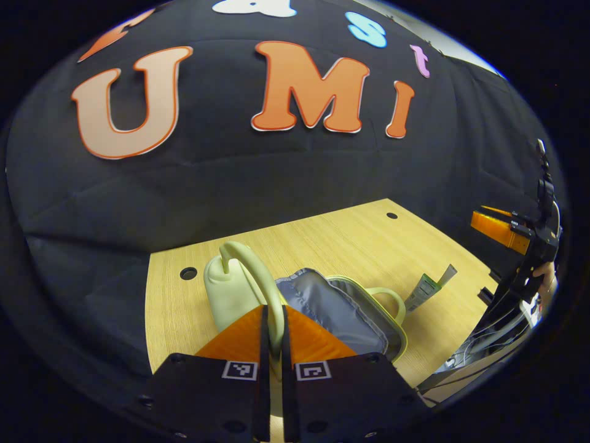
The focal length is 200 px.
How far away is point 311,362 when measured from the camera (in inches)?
2.63

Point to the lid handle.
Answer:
[255, 271]

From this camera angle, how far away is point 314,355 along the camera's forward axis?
77 millimetres

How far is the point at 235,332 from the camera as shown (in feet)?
0.313

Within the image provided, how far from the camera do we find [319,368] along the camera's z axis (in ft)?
0.198
